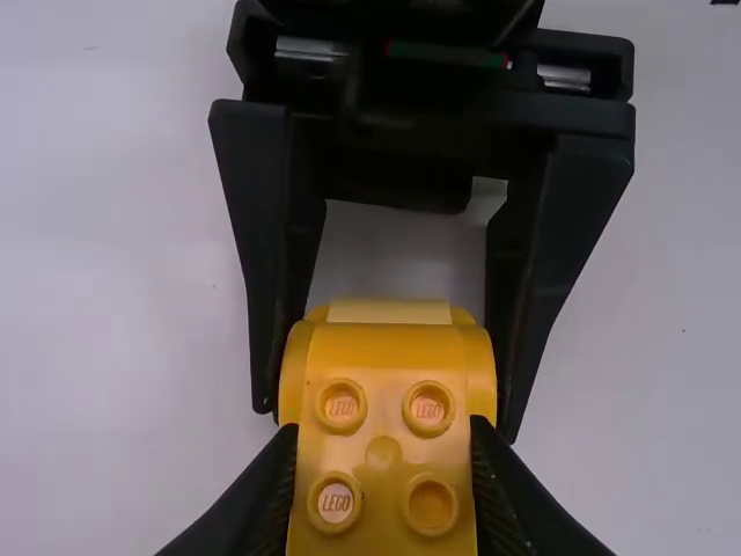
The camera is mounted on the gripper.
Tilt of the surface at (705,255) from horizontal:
0 deg
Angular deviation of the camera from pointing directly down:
28 deg
